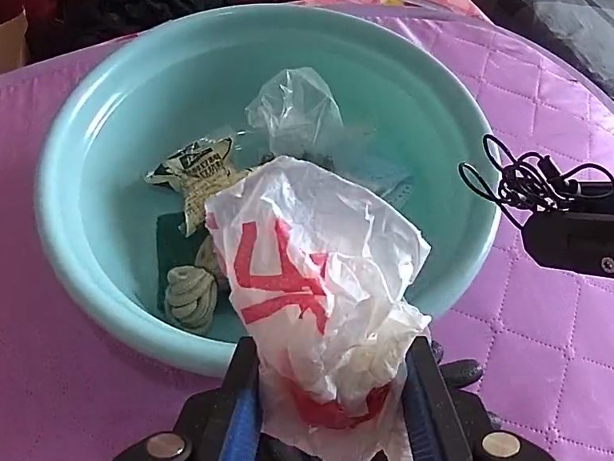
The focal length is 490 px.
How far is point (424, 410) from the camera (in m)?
0.090
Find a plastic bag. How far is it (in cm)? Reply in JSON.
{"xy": [321, 262], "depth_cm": 9.9}
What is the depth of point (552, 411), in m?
0.287
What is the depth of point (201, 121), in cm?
36.2
